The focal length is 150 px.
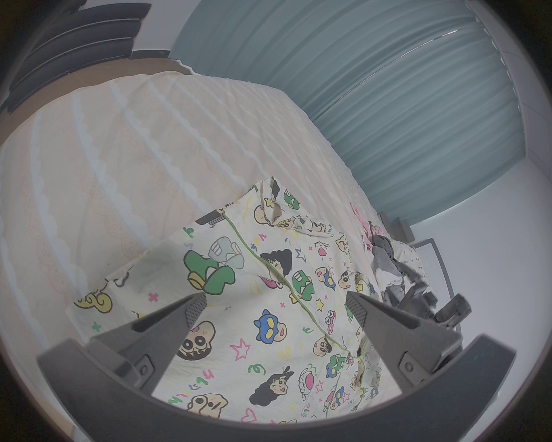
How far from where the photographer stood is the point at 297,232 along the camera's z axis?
274 millimetres

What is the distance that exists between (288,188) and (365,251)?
0.438 meters

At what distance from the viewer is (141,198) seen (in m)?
0.123

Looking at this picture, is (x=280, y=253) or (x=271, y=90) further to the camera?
(x=271, y=90)

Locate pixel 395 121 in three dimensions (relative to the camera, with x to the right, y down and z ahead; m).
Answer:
(0.998, -0.825, 0.874)

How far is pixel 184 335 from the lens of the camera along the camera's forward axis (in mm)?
63

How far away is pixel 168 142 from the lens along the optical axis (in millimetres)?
169

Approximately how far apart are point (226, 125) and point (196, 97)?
0.353ft

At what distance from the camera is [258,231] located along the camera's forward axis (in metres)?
0.207

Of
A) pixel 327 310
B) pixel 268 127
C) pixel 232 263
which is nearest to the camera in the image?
pixel 232 263

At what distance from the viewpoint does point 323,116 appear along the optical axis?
3.444 feet

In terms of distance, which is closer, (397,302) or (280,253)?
(280,253)

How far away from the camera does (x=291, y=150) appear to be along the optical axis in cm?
42.4

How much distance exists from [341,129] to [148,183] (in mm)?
1395

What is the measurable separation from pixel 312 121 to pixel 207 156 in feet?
3.989

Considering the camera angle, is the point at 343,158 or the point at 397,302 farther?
the point at 343,158

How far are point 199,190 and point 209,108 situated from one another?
0.224 m

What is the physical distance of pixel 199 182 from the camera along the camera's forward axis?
0.602 feet

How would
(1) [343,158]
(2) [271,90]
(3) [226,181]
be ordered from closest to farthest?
(3) [226,181] < (2) [271,90] < (1) [343,158]

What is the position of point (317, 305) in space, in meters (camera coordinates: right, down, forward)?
(0.071, 0.142, 0.224)

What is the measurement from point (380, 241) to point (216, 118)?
2.393 ft

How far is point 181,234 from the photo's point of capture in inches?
5.51

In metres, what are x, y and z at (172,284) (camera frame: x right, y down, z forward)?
(-0.093, 0.058, 0.112)
